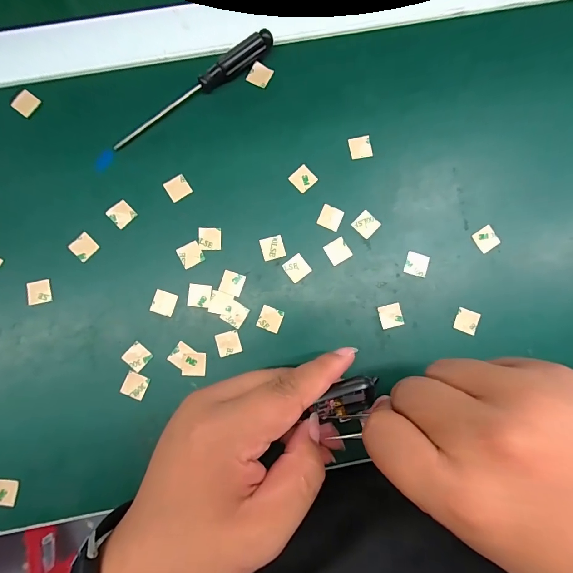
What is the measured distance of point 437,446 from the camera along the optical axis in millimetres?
140

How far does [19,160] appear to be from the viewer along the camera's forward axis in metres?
0.242

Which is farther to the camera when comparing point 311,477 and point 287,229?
point 287,229

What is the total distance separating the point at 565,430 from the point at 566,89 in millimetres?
265

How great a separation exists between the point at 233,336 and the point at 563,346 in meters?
0.226

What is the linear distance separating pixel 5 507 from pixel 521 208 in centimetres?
40.1

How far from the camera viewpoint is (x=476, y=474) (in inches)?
4.88

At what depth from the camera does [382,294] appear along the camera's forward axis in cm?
24.1

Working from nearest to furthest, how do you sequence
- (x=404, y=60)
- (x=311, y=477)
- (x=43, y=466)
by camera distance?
(x=311, y=477), (x=43, y=466), (x=404, y=60)

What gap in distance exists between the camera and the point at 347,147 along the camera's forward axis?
249mm

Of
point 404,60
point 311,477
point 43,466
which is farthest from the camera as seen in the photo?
point 404,60

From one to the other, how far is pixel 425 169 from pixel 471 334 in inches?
4.74

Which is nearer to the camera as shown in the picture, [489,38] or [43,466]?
[43,466]

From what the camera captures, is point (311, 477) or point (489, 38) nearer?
point (311, 477)

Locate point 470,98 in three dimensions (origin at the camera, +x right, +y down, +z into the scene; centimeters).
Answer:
(13.5, -13.8, 25.7)

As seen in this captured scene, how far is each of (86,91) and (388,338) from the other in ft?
0.904

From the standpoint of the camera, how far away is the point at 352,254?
0.243m

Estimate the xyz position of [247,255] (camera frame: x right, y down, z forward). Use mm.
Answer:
(-27, -21, 242)

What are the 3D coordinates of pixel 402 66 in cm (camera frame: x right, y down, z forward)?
(8.3, -15.8, 25.3)

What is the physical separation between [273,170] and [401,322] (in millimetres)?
138

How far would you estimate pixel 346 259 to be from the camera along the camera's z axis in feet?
0.795

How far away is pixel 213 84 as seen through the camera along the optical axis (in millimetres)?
247

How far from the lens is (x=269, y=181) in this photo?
0.247 m
